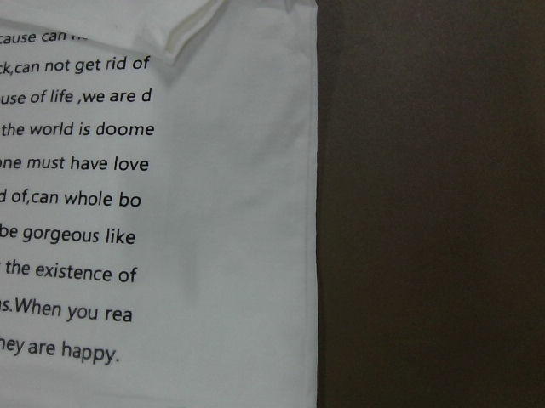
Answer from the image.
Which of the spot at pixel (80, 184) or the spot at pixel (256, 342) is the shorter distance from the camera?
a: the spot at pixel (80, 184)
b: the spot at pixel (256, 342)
b

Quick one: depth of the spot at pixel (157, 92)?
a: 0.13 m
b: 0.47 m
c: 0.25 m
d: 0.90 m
c

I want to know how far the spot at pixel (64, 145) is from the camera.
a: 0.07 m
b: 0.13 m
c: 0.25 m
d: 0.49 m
c

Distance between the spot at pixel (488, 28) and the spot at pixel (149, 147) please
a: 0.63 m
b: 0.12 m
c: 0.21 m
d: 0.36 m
c

